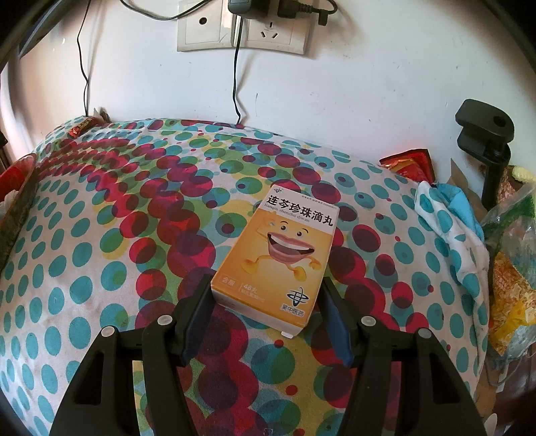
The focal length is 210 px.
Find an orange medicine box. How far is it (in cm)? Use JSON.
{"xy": [270, 274], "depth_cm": 9.8}
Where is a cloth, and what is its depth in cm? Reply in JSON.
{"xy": [138, 208], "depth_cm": 15.7}
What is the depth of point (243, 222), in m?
0.16
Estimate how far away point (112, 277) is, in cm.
11.5
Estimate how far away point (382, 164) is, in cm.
24.7
